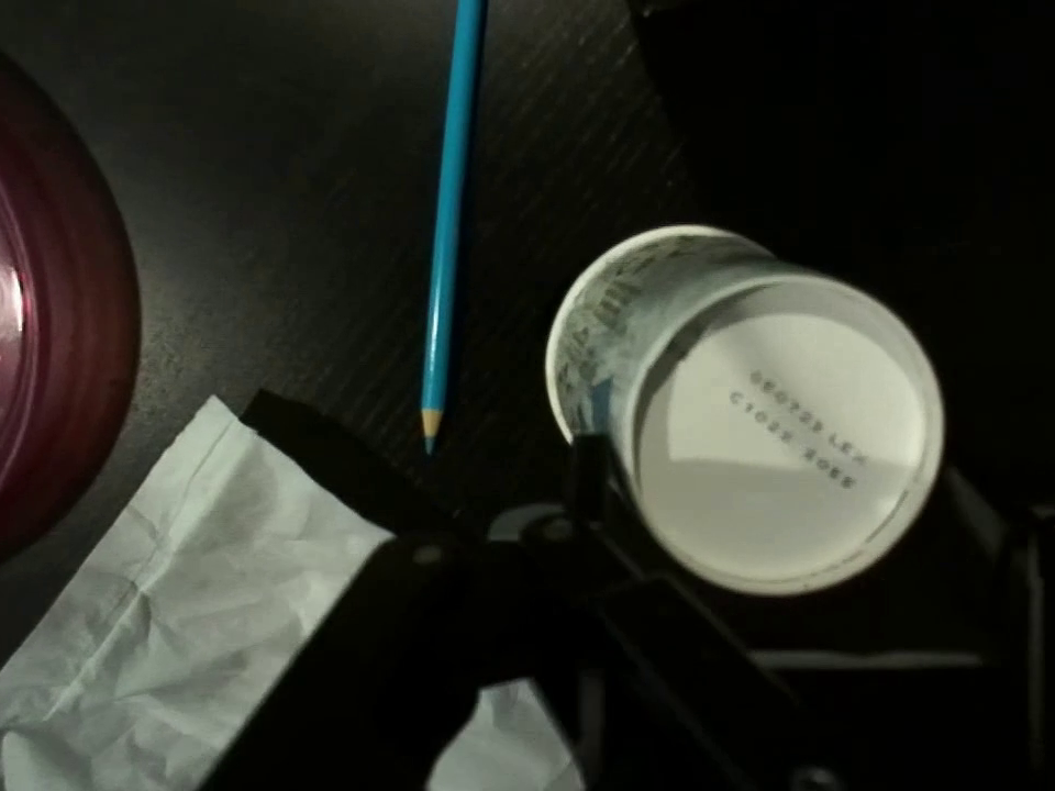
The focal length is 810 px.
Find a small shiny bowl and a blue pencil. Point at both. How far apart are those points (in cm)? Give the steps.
Small shiny bowl: at (21, 333), depth ≈ 23.9 cm
Blue pencil: at (436, 303), depth ≈ 24.3 cm
Difference across the image ≈ 12.2 cm
Depth difference = 24.3 - 23.9 = 0.4 cm
Straight-line distance = √(difference across the image² + depth difference²) = √(12.2² + 0.4²) = 12.2 cm
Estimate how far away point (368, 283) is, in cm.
24.6
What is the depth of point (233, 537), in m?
0.243
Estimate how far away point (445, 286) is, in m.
0.242
